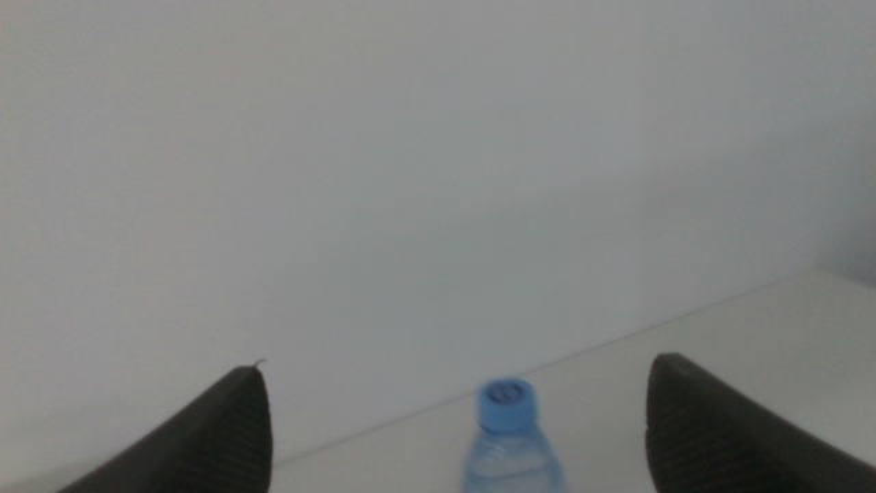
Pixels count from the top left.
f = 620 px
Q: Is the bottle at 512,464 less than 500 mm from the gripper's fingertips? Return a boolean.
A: true
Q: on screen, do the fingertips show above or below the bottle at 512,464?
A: above
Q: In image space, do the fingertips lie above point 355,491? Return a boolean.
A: true
